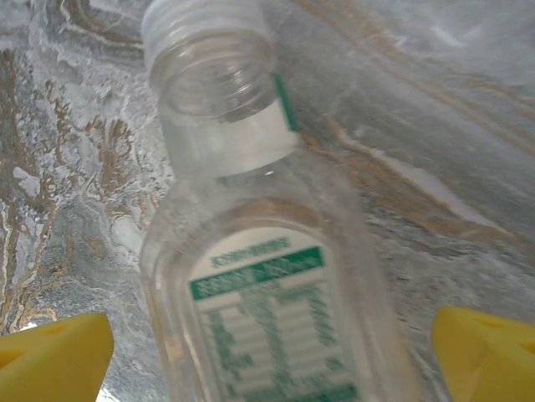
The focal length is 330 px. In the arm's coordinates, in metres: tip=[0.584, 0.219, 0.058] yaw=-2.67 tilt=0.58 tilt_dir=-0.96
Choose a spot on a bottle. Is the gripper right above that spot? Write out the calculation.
Bottle: at (270, 309)
Going straight down, the gripper lands at: (272, 325)
Gap right in the picture ~ 0.002 m
Gap up in the picture ~ 0.009 m
Picture right, in the arm's axes = (cos(yaw), sin(yaw)) = (cos(-2.67), sin(-2.67)) = (-0.891, -0.454)
Picture up, in the arm's axes = (-sin(yaw), cos(yaw)) = (0.454, -0.891)
Move = gap right * picture right + gap up * picture up = 0.002 * (-0.891, -0.454) + 0.009 * (0.454, -0.891) = (0.002, -0.009) m
Goal = tip + move = (0.584, 0.219) + (0.002, -0.009) = (0.586, 0.210) m
Distance to move = sqrt(0.002**2 + (-0.009)**2) = 0.009 m
Lined up (within 0.02 m)? 0.009 < 0.02, so yes
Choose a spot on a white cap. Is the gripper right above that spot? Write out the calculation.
White cap: at (171, 21)
Going straight down, the gripper lands at: (272, 325)
Gap right in the picture ~ -0.024 m
Gap up in the picture ~ 0.084 m
Picture right, in the arm's axes = (cos(yaw), sin(yaw)) = (cos(-2.67), sin(-2.67)) = (-0.891, -0.454)
Picture up, in the arm's axes = (-sin(yaw), cos(yaw)) = (0.454, -0.891)
Move = gap right * picture right + gap up * picture up = -0.024 * (-0.891, -0.454) + 0.084 * (0.454, -0.891) = (0.060, -0.064) m
Goal = tip + move = (0.584, 0.219) + (0.060, -0.064) = (0.644, 0.155) m
Distance to move = sqrt(0.060**2 + (-0.064)**2) = 0.088 m
Lined up (within 0.02 m)? 0.088 >= 0.02, so no
